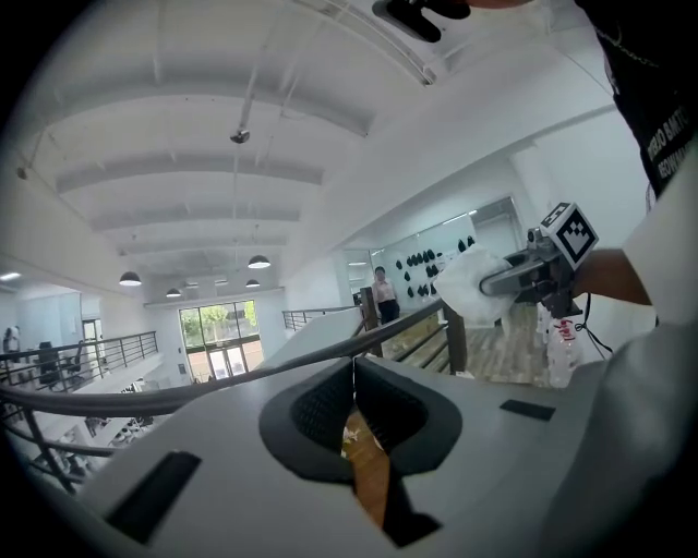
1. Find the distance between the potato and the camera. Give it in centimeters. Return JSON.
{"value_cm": null}
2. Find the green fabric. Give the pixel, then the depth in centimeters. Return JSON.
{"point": null, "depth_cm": null}
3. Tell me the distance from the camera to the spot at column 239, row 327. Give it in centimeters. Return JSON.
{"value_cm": 564}
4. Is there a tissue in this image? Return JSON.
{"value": true}
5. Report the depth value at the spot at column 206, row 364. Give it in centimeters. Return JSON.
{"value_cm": 493}
